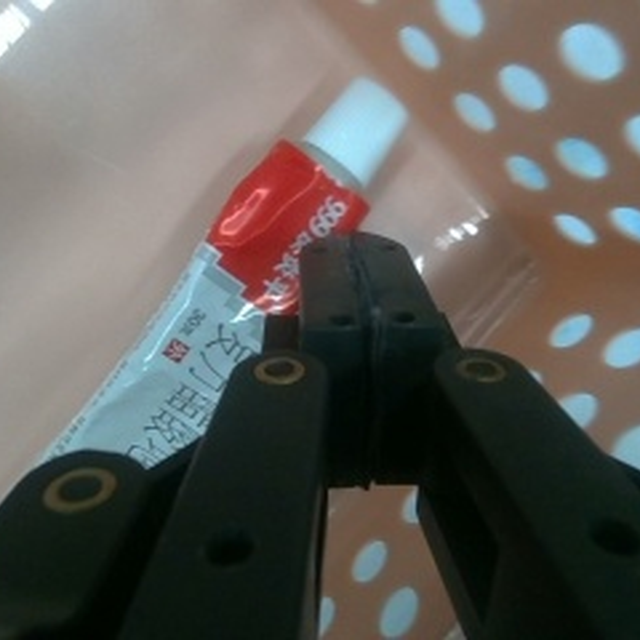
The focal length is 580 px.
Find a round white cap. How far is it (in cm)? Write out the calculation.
Position in the image: (358, 129)
Edge pixels: (337, 159), (388, 94)
Size in pixels = sqrt((388 - 337)**2 + (159 - 94)**2) = 83 px
Actual size ~ 1.6 cm
Distance = focal length * actual size / size in pixels = 580 * 1.6 / 83 = 11.2 cm
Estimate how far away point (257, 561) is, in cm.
4.6
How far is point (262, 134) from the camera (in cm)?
11.7
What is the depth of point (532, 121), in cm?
9.4
